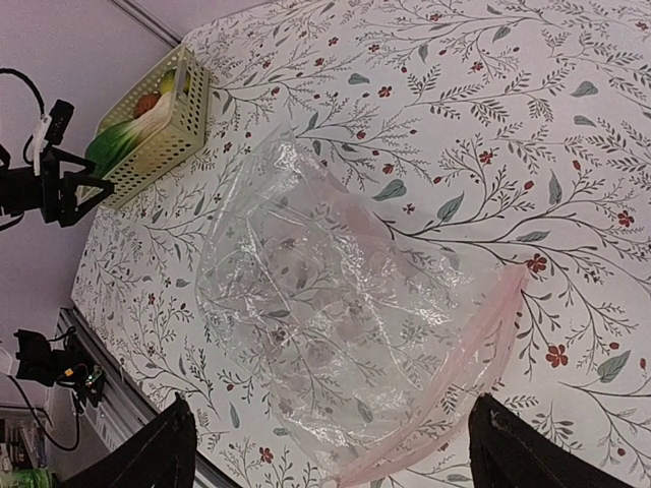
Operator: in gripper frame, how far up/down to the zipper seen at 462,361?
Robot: 10.6cm down
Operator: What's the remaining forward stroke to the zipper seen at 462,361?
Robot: Approximately 12.5cm
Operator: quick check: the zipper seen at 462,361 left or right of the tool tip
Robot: Right
